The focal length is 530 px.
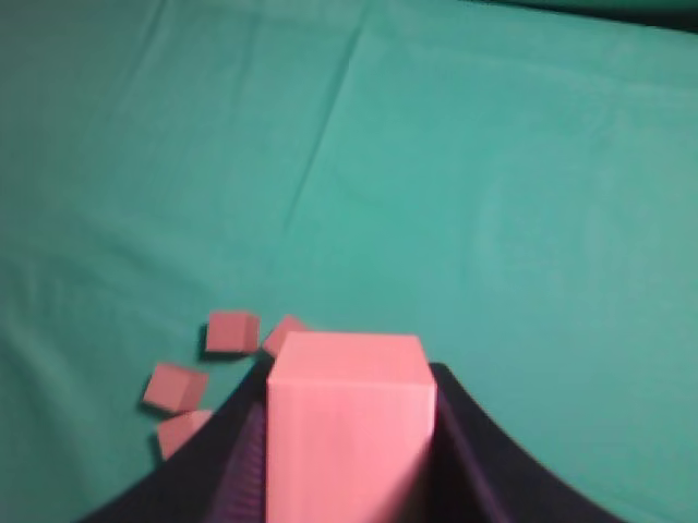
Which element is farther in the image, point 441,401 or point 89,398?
point 89,398

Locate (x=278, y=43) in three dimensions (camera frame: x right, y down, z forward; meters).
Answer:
(-0.071, -0.194, 0.524)

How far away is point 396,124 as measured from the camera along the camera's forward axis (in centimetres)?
47.2

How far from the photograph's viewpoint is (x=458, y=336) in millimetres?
401

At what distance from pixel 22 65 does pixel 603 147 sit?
1.997 feet

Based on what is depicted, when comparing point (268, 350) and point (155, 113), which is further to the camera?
point (155, 113)

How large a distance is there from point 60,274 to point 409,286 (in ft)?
1.085

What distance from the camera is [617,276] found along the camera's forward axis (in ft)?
1.287

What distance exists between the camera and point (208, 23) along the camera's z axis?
0.553 m

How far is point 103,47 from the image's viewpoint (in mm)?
582

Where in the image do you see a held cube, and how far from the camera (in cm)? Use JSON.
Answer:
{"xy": [346, 418], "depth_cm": 9.7}

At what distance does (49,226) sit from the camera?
0.527 m

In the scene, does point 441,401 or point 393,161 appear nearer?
point 441,401

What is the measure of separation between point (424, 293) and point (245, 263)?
155 mm

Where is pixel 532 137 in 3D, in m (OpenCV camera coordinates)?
(0.150, -0.086, 0.444)

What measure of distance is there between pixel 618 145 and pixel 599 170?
0.027m

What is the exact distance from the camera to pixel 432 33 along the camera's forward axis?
0.491 m

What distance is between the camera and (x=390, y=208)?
44.6 centimetres
